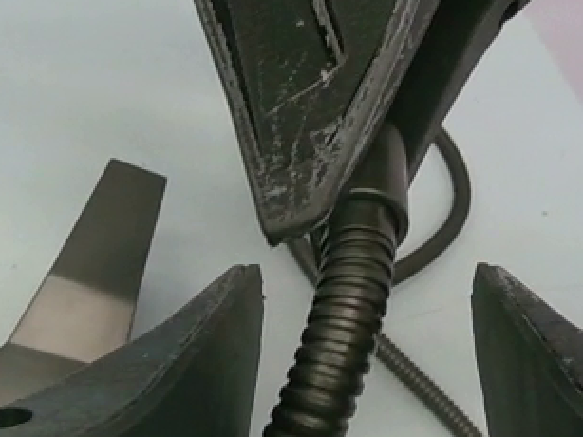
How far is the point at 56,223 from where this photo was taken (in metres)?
0.44

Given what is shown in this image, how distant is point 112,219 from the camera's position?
31.3 cm

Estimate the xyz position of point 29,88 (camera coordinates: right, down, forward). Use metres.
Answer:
(-0.166, -0.084, 0.492)

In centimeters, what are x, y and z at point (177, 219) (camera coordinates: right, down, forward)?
(-6.9, 0.0, 46.8)

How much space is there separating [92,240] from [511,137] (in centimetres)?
46.9

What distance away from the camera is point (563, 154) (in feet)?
2.26

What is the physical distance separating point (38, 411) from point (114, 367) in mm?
15

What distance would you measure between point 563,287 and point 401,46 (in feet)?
1.55

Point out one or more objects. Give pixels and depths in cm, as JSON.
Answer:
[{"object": "hose", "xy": [325, 382], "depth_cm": 12.3}]

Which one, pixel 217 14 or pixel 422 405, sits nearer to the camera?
pixel 217 14

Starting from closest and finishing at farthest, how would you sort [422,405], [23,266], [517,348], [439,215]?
[517,348] < [23,266] < [422,405] < [439,215]

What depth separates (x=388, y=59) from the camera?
0.14 m

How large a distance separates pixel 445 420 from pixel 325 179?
1.102ft

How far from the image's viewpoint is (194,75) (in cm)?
55.8

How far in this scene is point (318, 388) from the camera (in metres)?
0.12

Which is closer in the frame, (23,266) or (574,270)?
(23,266)

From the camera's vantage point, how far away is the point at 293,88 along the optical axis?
0.492 ft

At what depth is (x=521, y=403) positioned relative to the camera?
97 millimetres
